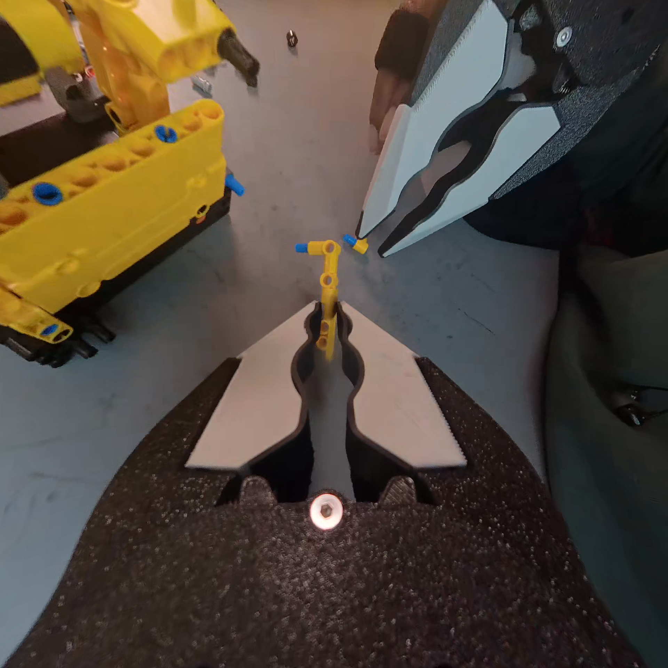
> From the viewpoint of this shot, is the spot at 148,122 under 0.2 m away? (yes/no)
yes
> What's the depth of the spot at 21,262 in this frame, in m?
0.065 m
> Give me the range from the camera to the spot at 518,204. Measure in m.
0.240 m
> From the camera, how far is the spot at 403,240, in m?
0.166 m
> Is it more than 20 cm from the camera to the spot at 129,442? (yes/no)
no
